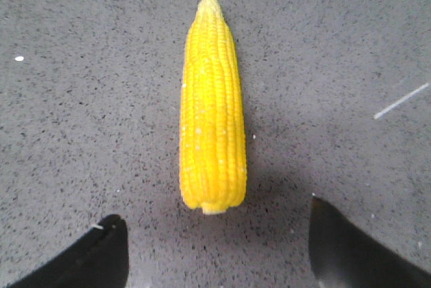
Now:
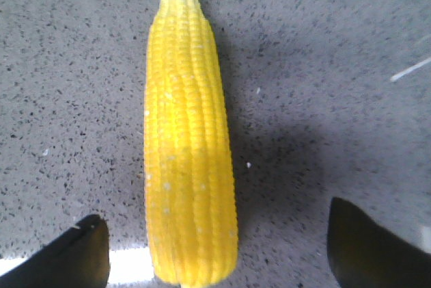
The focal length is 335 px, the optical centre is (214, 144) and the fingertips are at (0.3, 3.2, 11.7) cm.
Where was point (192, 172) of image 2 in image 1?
[216, 122]
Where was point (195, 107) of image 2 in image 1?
[220, 79]
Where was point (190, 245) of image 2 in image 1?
[214, 171]
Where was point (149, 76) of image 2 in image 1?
[187, 60]
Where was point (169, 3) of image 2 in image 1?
[203, 15]
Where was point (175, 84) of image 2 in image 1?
[206, 63]
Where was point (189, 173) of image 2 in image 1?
[214, 122]
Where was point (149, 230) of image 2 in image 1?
[182, 165]
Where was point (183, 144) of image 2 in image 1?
[211, 102]
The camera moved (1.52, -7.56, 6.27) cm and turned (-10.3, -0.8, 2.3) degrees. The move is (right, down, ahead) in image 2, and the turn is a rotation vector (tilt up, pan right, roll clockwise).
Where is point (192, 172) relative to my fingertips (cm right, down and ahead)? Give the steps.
Match in image 1: (216, 122)
Lens distortion: small
With the camera's turn undone = (216, 122) rotated by (10.3, 0.8, -2.3) degrees = (219, 60)
Disparity in y = 60 - 172 = -112 px
Pixels from centre = 60 - 144 = -84 px
Depth = (focal length × move down - pixels from centre × move ahead) / disparity = (335 × (-7.56) - (-84) × 6.27) / (-112) = (-2532.6 - (-526.68)) / (-112) = -2005.92 / (-112) = 17.9 cm
Right of the camera = (x - centre x) × depth / focal length = (192 - 214) × 17.9 / 335 = -1.2 cm
Down from the camera = (y - centre y) × depth / focal length = (172 - 144) × 17.9 / 335 = 1.5 cm
From the fingertips = (right, down, depth) - fingertips = (-1.2, 1.5, 17.9) - (0.3, 3.2, 11.7) = (-1.5, -1.7, 6.2) cm
Between the fingers? no
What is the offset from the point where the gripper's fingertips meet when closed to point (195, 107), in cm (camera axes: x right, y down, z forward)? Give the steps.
Match in image 1: (220, 79)
Lens distortion: small
With the camera's turn undone = (220, 79) rotated by (10.3, 0.8, -2.3) degrees = (221, 13)
Disparity in y = 13 - 107 = -94 px
Pixels from centre = 13 - 144 = -131 px
Depth = (focal length × move down - pixels from centre × move ahead) / disparity = (335 × (-7.56) - (-131) × 6.27) / (-94) = (-2532.6 - (-821.37)) / (-94) = -1711.23 / (-94) = 18.2 cm
Right of the camera = (x - centre x) × depth / focal length = (195 - 214) × 18.2 / 335 = -1.0 cm
Down from the camera = (y - centre y) × depth / focal length = (107 - 144) × 18.2 / 335 = -2.0 cm
From the fingertips = (right, down, depth) - fingertips = (-1.0, -2.0, 18.2) - (0.3, 3.2, 11.7) = (-1.3, -5.2, 6.5) cm
Between the fingers? no
